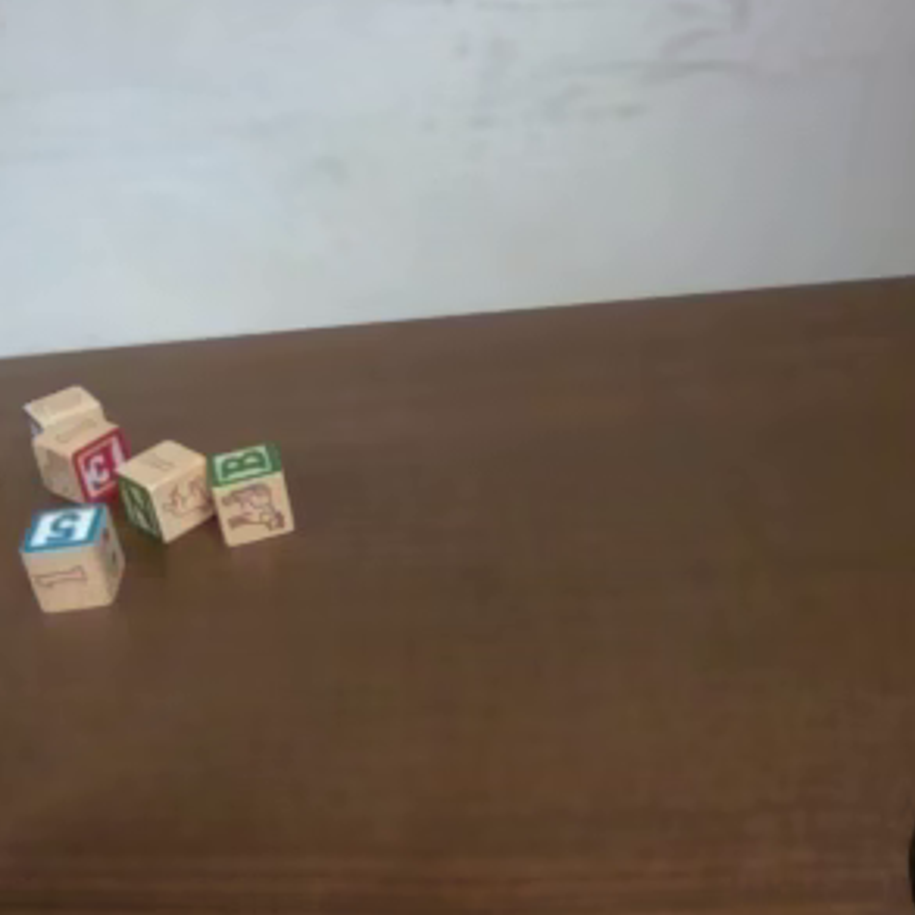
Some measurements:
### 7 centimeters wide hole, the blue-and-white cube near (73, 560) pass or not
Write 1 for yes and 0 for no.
1

